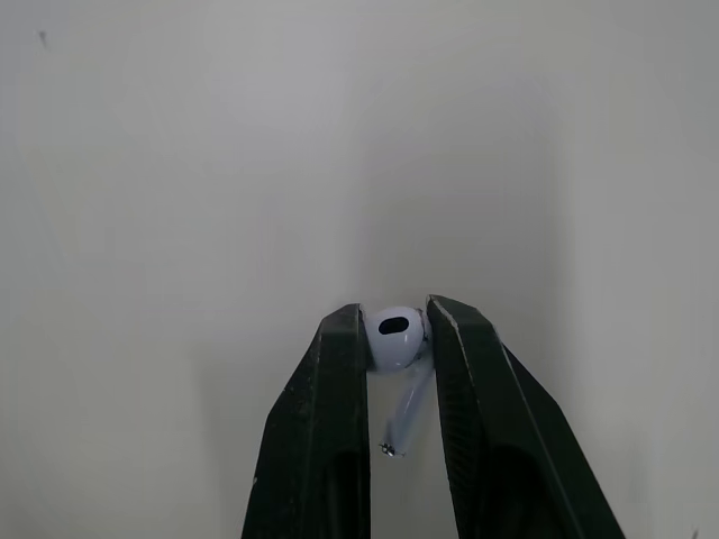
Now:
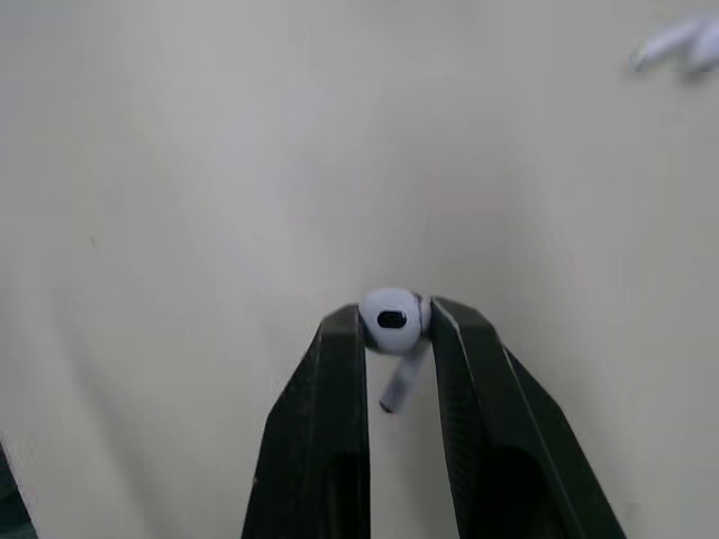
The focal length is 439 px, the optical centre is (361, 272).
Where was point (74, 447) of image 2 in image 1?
out of view
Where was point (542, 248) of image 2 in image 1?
[648, 153]
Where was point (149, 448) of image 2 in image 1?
[17, 310]
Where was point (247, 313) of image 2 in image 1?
[209, 141]
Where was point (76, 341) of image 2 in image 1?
out of view
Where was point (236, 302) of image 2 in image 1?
[196, 120]
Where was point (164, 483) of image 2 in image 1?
[27, 366]
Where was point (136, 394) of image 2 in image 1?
[15, 226]
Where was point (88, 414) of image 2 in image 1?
out of view
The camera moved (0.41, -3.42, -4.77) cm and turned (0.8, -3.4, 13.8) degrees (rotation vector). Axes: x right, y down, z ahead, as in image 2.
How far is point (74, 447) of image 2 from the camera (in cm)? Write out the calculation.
In image 1: out of view, so can't triangulate
Depth by eye ≈ 16.0 cm
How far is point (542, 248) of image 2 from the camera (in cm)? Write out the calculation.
In image 1: (648, 153)
Lens distortion: small
With the camera's turn undone = (648, 153) rotated by (-0.8, 3.4, -13.8) degrees = (647, 85)
Parallax in y = 85 − 248 = -163 px
Pixels from centre = 85 − 272 = -187 px
Depth = (focal length × move down − pixels from centre × move ahead) / parallax = (439 × (-3.42) − (-187) × (-4.77)) / (-163) = (-1501.38 − 891.99) / (-163) = -2393.37 / (-163) = 14.7 cm
